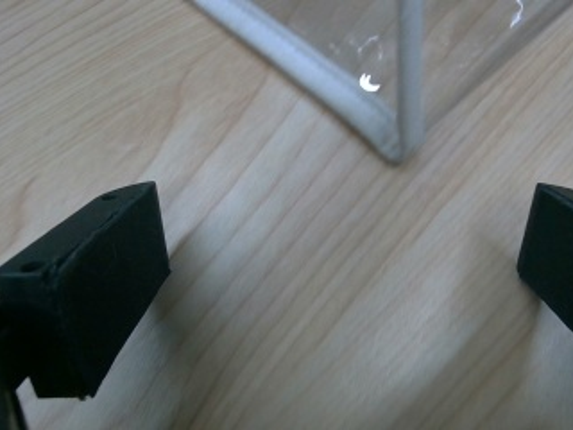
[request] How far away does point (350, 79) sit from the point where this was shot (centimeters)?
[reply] 11.9 cm
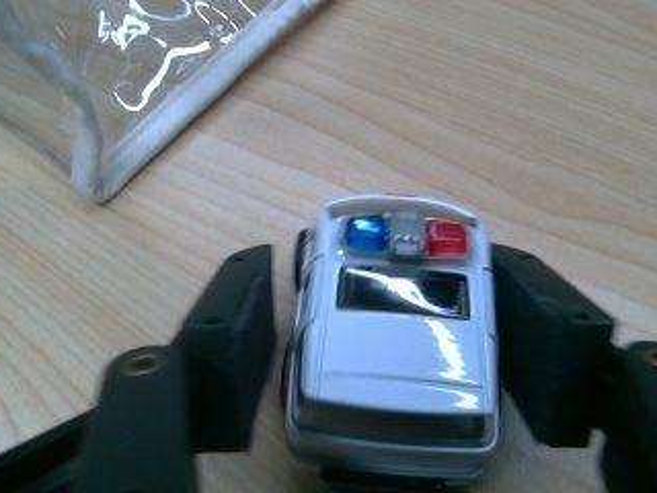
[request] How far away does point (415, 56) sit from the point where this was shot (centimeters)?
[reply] 16.5 cm
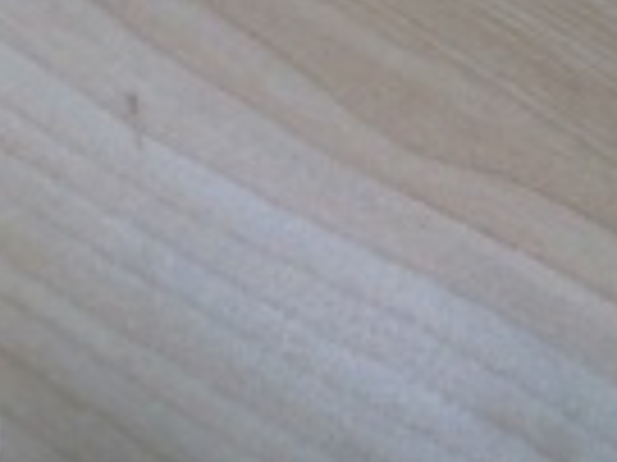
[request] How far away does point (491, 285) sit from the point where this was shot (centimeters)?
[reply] 14.6 cm
